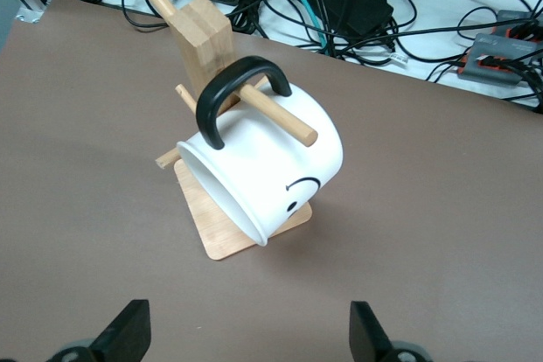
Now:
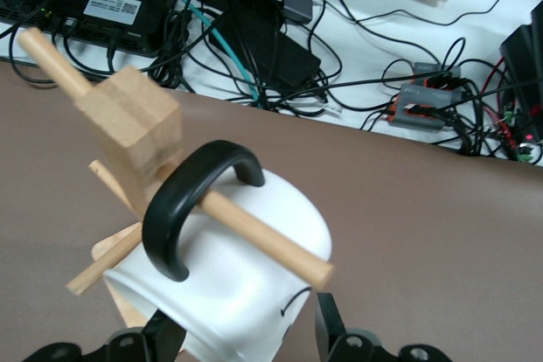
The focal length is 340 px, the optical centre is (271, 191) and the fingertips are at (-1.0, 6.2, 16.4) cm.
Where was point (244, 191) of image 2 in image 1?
[275, 94]
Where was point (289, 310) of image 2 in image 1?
[294, 188]
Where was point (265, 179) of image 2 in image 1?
[292, 91]
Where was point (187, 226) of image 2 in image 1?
[232, 115]
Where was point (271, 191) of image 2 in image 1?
[296, 96]
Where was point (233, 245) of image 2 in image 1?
[262, 129]
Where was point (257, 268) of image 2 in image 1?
[275, 146]
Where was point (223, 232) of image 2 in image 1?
[256, 119]
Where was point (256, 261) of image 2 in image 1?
[275, 142]
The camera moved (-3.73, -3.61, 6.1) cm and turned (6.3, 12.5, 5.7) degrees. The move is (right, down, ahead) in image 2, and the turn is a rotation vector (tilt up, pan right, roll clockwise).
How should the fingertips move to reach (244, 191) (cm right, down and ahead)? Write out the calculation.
Match in image 1: (275, 94)
Lens distortion: small
Corrected for the turn = (275, 94) rotated by (-6.3, -12.5, -5.7) degrees = (193, 135)
Parallax in y = 135 - 191 = -56 px
Pixels from centre = 135 - 191 = -56 px
Depth = (focal length · move down - pixels from centre · move ahead) / parallax = (340 · (-3.61) - (-56) · 6.1) / (-56) = (-1227.4 - (-341.6)) / (-56) = -885.8 / (-56) = 15.8 cm
Right of the camera = (x - centre x) · depth / focal length = (244 - 271) · 15.8 / 340 = -1.3 cm
Down from the camera = (y - centre y) · depth / focal length = (191 - 191) · 15.8 / 340 = 0.0 cm
From the fingertips = (right, down, depth) - fingertips = (-1.3, 0.0, 15.8) - (-1.0, 6.2, 16.4) = (-0.3, -6.2, -0.6) cm
Between the fingers? no
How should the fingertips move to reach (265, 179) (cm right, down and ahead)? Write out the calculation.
Match in image 1: (292, 91)
Lens distortion: small
Corrected for the turn = (292, 91) rotated by (-6.3, -12.5, -5.7) degrees = (210, 132)
Parallax in x = 210 - 265 = -55 px
Pixels from centre = 210 - 271 = -61 px
Depth = (focal length · move right - pixels from centre · move ahead) / parallax = (340 · (-3.73) - (-61) · 6.1) / (-55) = (-1268.2 - (-372.1)) / (-55) = -896.1 / (-55) = 16.3 cm
Right of the camera = (x - centre x) · depth / focal length = (265 - 271) · 16.3 / 340 = -0.3 cm
Down from the camera = (y - centre y) · depth / focal length = (179 - 191) · 16.3 / 340 = -0.6 cm
From the fingertips = (right, down, depth) - fingertips = (-0.3, -0.6, 16.3) - (-1.0, 6.2, 16.4) = (0.7, -6.8, -0.1) cm
Between the fingers? no
